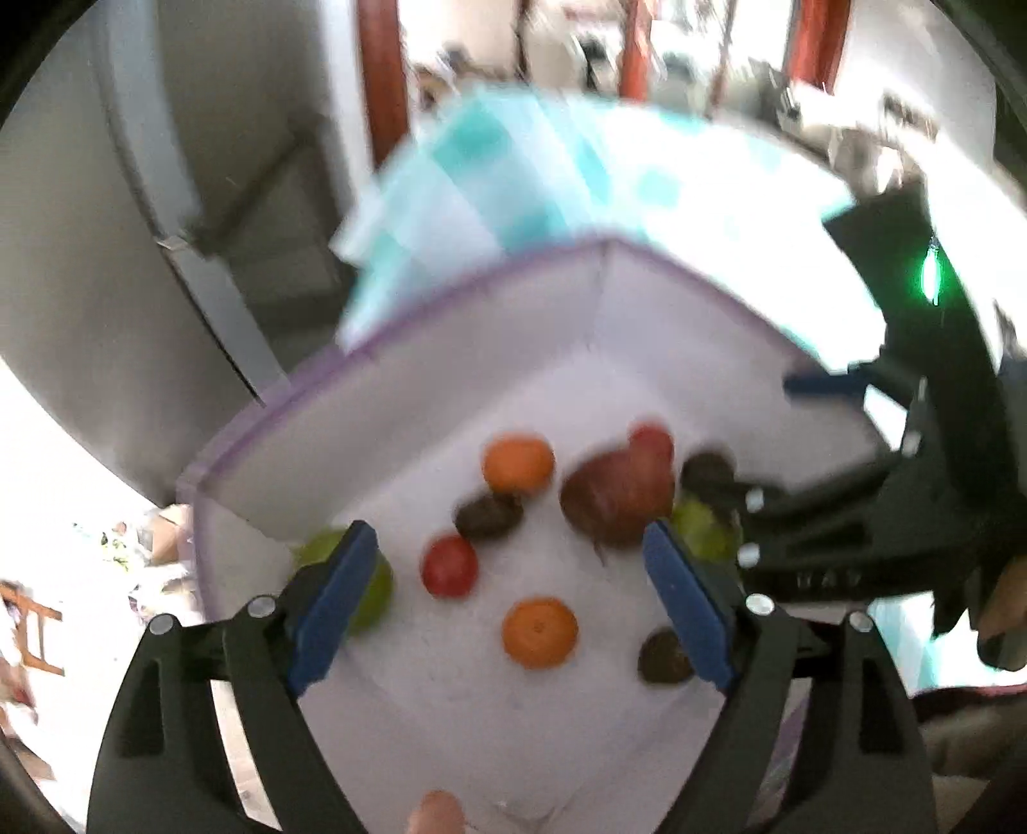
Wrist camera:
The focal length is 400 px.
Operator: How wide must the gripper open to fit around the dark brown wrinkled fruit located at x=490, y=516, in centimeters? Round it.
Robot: about 3 centimeters
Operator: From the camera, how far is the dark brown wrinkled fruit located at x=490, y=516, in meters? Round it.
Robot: about 0.23 meters
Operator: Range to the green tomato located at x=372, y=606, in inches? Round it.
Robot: about 8 inches
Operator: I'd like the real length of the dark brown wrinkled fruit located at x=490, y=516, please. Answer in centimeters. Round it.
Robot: about 4 centimeters
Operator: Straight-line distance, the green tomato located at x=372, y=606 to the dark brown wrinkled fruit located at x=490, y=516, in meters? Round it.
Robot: about 0.09 meters
